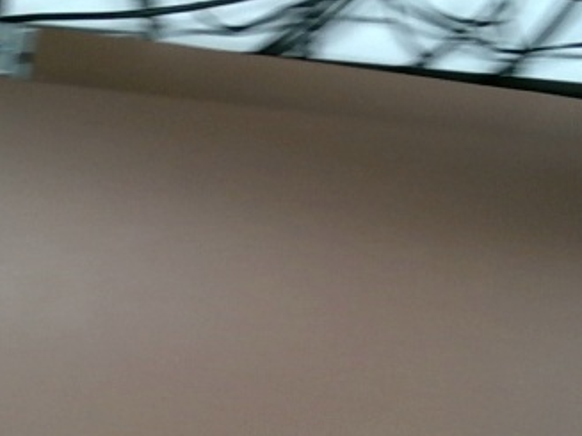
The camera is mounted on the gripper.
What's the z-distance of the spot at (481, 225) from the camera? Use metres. 0.517 metres
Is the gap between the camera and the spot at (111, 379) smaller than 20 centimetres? No
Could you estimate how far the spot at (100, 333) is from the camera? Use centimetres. 48.6 centimetres
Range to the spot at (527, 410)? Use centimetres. 48.9 centimetres
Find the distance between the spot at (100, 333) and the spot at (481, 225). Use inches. 11.3 inches
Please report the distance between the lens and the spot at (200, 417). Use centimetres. 47.7 centimetres
